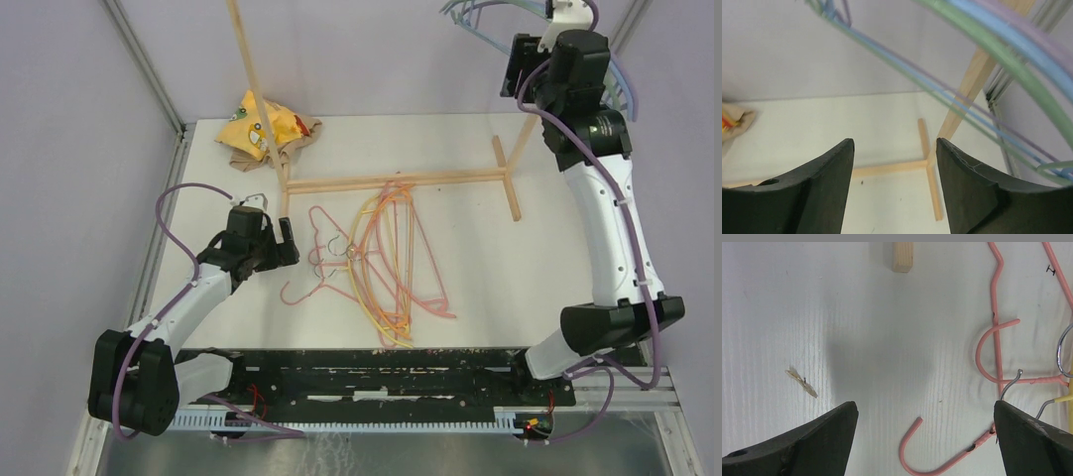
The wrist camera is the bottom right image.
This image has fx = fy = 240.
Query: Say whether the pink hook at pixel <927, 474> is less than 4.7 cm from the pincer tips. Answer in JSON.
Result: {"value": false}
